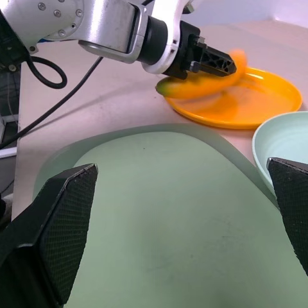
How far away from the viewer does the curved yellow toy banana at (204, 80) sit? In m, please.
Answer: That's 0.326 meters.
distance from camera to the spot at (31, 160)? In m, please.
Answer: Somewhere near 0.286 meters.
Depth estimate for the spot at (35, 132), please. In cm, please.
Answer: Close to 33.0 centimeters.
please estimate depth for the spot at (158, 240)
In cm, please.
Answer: Estimated at 20.3 centimeters.
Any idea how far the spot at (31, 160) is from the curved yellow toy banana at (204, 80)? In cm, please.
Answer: 23.1 centimeters
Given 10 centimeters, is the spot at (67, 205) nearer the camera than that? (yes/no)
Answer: yes
